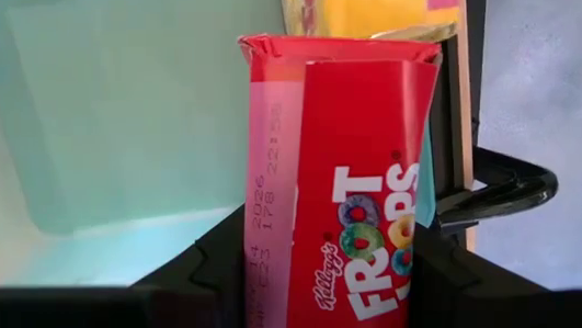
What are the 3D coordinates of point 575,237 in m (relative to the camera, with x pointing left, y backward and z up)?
(-0.985, -1.255, -0.254)

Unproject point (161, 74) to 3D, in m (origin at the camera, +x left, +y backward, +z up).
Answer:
(0.080, -0.218, 0.056)

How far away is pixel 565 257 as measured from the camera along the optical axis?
127.3 cm

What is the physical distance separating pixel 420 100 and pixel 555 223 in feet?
4.84

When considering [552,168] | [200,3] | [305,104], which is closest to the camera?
[305,104]

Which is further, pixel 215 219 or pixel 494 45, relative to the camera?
pixel 494 45

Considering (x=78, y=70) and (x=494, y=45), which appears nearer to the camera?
(x=78, y=70)

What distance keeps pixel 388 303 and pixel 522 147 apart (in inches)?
51.19

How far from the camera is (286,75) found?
6.4 cm

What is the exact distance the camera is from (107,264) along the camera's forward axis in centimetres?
24.5

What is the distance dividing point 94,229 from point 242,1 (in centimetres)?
17.8

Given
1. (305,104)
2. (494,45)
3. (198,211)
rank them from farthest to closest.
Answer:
(494,45)
(198,211)
(305,104)

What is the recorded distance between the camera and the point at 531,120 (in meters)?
1.13

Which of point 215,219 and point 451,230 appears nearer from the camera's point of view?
point 451,230

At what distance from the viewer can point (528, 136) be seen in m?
1.14

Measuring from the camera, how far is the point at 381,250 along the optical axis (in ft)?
0.22

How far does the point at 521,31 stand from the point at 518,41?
0.092ft

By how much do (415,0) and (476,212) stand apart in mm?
155

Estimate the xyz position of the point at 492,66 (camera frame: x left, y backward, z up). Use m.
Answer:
(-0.605, -1.073, 0.294)

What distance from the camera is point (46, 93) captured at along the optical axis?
0.704ft

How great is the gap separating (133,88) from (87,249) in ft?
0.38

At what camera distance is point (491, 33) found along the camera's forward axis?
3.438 ft

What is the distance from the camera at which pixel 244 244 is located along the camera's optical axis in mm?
75
